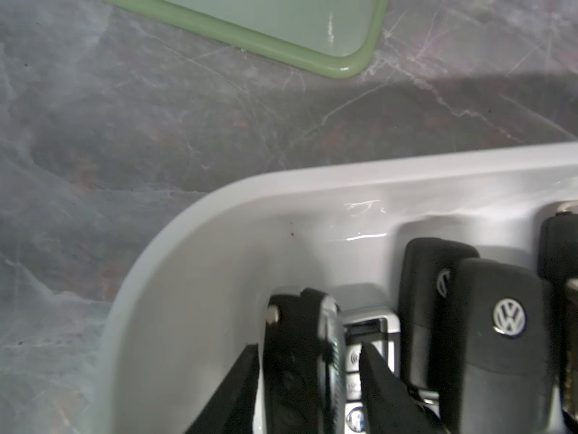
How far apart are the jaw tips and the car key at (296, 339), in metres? 0.013m.
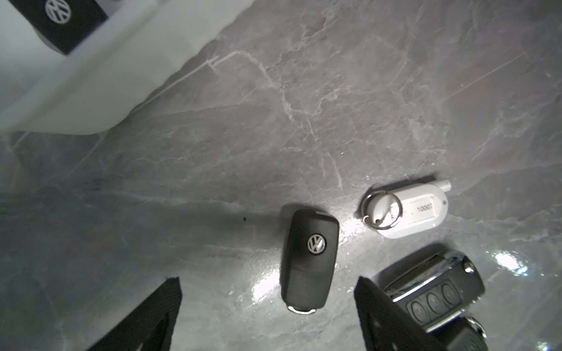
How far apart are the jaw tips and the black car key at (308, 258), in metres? 0.043m.
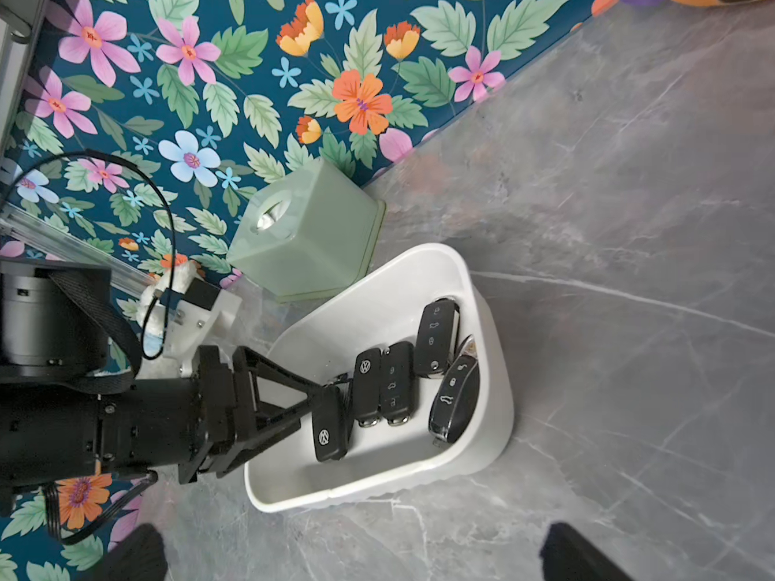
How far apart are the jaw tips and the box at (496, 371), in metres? 0.173m.
